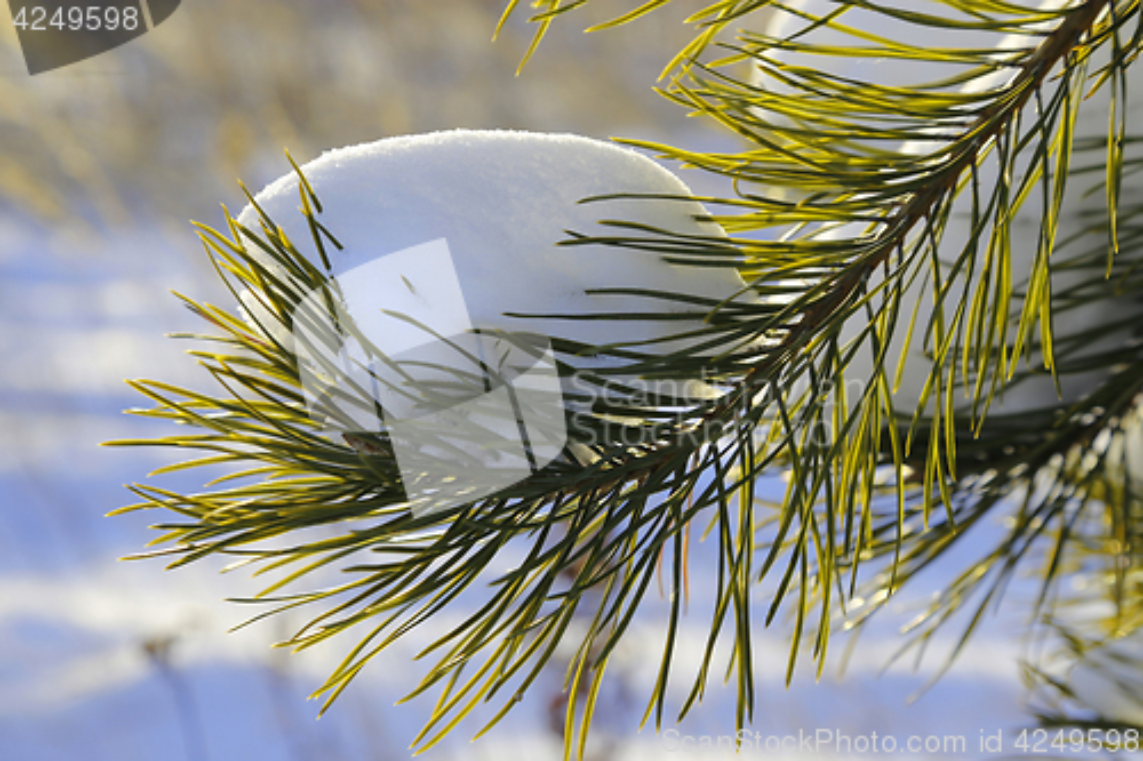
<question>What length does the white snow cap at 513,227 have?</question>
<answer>approx. 10 centimetres</answer>
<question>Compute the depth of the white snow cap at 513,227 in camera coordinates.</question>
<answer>approx. 21 centimetres</answer>
